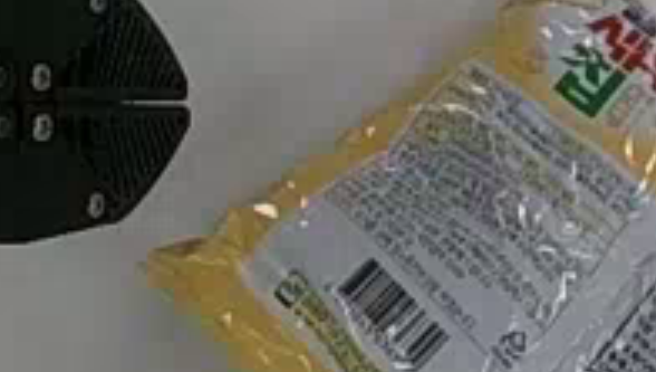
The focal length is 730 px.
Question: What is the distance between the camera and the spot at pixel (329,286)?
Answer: ~21.6 centimetres

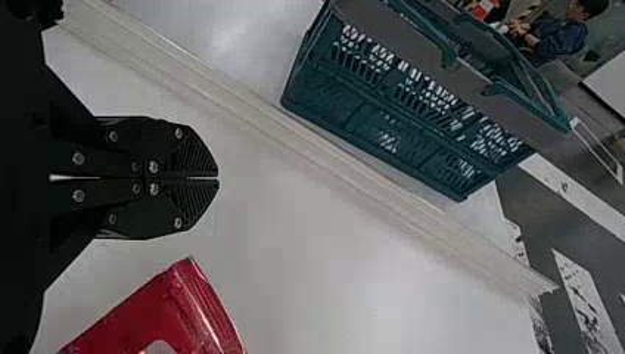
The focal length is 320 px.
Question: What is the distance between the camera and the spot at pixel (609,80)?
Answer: ~657.0 centimetres

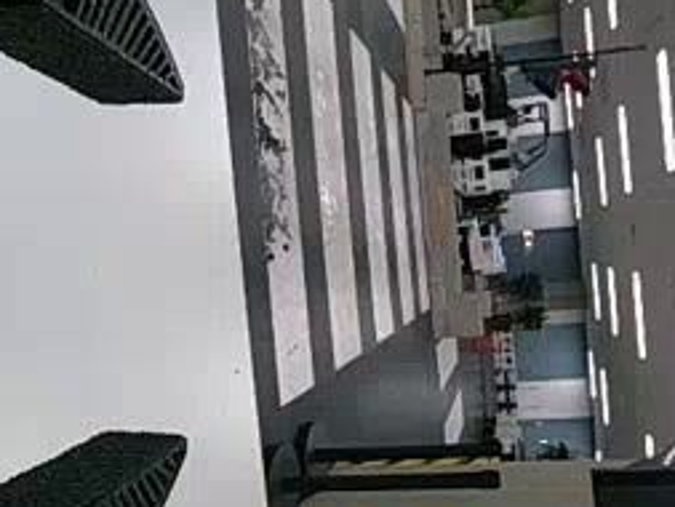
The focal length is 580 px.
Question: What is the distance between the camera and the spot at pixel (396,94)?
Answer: ~551.5 centimetres

